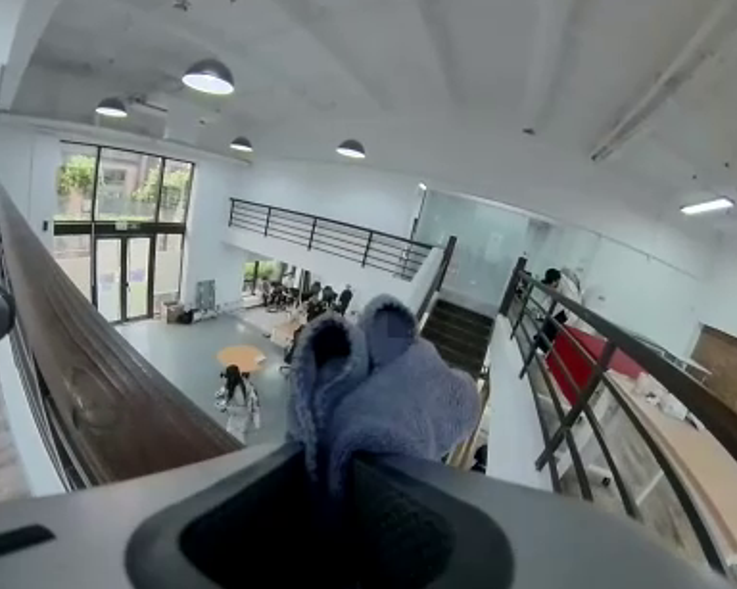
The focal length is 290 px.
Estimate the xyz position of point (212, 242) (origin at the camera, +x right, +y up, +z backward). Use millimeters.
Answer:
(-4752, 1648, -8013)

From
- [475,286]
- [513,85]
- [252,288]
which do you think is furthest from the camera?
[252,288]

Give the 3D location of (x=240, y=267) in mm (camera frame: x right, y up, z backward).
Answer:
(-4388, 968, -9369)

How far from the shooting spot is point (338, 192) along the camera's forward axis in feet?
23.23

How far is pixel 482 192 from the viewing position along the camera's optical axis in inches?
225.54

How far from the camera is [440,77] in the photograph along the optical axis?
410.8cm

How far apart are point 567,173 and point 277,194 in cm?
696.4

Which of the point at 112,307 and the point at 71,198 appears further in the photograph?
the point at 112,307

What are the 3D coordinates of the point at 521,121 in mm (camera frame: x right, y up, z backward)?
(2888, 3152, -4765)

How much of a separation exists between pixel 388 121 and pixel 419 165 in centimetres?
121.5

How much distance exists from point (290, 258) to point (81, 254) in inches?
211.35

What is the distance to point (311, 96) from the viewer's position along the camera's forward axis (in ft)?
17.81

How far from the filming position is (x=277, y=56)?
392.4 centimetres

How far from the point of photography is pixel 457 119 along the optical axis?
546.7cm

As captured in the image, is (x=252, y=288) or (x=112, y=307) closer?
(x=112, y=307)

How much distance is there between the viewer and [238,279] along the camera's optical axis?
944.5cm

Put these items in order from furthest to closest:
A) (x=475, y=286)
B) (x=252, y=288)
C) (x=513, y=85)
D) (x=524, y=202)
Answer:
(x=252, y=288) > (x=475, y=286) > (x=524, y=202) > (x=513, y=85)

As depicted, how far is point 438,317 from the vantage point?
19.278ft

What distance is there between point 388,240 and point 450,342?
2.75 m

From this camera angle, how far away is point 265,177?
7770 millimetres

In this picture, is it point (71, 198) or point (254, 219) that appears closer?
point (71, 198)

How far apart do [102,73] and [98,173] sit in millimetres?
2298

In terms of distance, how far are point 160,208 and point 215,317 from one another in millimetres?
3833
